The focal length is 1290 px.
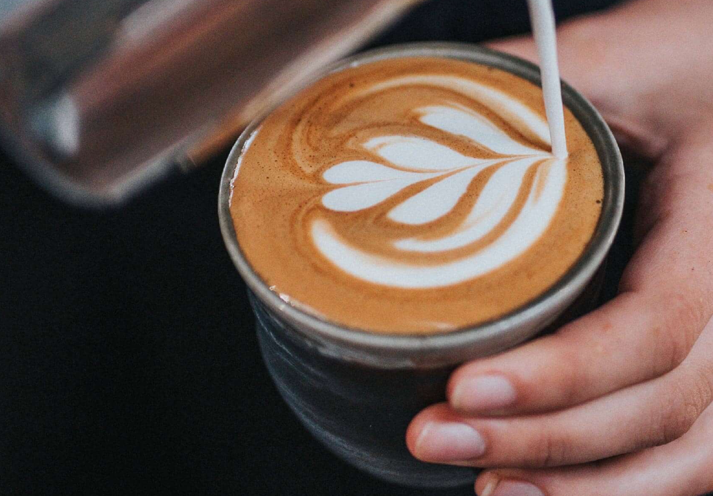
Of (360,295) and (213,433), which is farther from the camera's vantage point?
(213,433)

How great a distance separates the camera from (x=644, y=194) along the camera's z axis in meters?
0.87

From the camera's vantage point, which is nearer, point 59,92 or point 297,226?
point 59,92

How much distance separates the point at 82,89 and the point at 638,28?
1.49 ft

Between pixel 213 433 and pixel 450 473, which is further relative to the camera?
pixel 213 433

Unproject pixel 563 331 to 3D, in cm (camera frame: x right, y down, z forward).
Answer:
(12, 5, 76)

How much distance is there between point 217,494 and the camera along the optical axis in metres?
1.19

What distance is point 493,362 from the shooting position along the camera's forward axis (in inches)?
28.9

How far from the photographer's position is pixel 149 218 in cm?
109

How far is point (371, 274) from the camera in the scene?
841 mm

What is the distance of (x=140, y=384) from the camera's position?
119 centimetres

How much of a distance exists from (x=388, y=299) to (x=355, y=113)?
190 mm

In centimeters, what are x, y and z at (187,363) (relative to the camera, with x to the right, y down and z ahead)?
(-14, 10, 113)

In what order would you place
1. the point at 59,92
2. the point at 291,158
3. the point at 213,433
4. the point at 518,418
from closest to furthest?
the point at 59,92 < the point at 518,418 < the point at 291,158 < the point at 213,433

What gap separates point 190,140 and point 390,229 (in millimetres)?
205

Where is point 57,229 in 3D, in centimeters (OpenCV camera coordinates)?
(-25, -2, 113)

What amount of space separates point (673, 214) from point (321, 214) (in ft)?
0.77

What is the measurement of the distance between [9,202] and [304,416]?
1.27 feet

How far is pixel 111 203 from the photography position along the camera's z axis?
85 centimetres

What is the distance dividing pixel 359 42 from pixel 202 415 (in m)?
0.45

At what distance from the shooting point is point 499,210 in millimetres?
869

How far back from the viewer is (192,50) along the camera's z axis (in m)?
0.65

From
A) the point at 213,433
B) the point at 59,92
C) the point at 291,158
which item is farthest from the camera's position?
the point at 213,433
